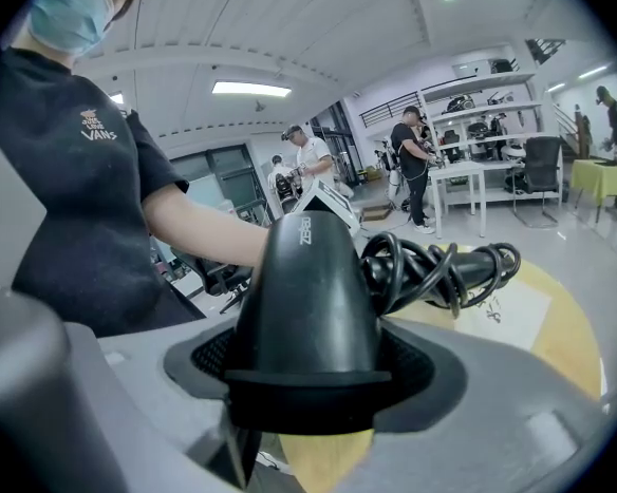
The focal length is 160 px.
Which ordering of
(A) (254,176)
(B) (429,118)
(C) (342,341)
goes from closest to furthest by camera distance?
(C) (342,341) → (B) (429,118) → (A) (254,176)

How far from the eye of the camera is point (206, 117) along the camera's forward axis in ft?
6.436

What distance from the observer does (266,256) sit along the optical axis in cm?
9.9

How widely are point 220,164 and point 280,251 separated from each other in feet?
12.737

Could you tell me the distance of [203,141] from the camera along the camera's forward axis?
2.448 meters

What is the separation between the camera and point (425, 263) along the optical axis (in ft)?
0.337

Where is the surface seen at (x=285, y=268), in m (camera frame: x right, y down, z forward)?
(-0.013, 0.013, 0.089)

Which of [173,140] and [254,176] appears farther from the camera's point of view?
[254,176]

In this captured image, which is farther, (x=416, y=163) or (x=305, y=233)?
(x=416, y=163)

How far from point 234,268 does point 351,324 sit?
5.156 feet

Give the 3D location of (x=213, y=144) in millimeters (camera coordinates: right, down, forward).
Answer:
(-1966, -2101, 2627)

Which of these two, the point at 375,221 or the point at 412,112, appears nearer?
the point at 412,112

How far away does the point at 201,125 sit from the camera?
2081mm

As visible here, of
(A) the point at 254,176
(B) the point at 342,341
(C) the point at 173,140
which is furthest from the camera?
(A) the point at 254,176

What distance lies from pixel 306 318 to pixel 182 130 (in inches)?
138.07

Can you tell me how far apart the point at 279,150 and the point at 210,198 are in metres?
2.092

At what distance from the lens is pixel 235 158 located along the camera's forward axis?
3.168 metres

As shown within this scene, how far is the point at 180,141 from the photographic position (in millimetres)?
2064

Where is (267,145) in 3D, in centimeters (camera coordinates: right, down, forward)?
(-100.6, -249.2, 341.8)

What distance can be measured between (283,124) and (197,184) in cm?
270.8

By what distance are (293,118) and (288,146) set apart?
754 mm

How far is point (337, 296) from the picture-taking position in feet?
0.257

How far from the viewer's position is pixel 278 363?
0.061 m
